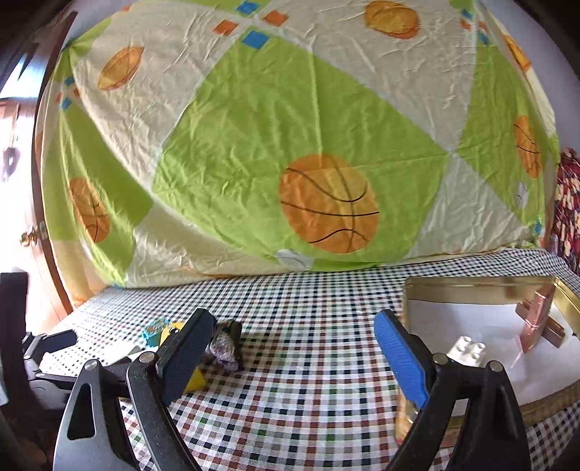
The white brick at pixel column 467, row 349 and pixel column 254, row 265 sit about 35.7 centimeters from each other.
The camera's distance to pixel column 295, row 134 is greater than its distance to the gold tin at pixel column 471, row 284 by 8.1 centimeters.
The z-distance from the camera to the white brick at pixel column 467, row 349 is 12.8 centimeters.
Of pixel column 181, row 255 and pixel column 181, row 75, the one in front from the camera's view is pixel column 181, row 75.
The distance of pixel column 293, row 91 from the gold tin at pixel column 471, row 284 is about 37.5 centimeters.
